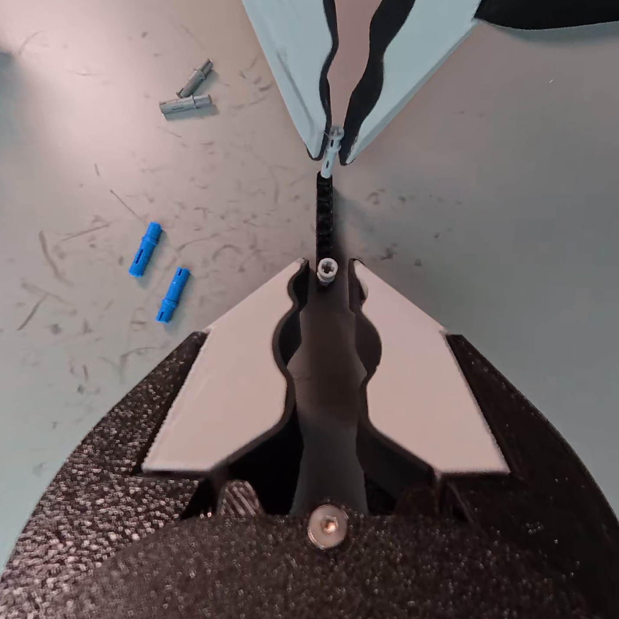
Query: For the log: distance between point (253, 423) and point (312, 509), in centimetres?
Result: It's about 8.4 cm.
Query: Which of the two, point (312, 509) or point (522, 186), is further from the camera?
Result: Point (522, 186) is more distant.
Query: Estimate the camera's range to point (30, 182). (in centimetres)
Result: 16.1 cm.
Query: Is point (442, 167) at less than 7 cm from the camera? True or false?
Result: false
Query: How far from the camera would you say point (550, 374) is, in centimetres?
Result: Its depth is about 14.7 cm.
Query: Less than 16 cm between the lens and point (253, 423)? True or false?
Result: true
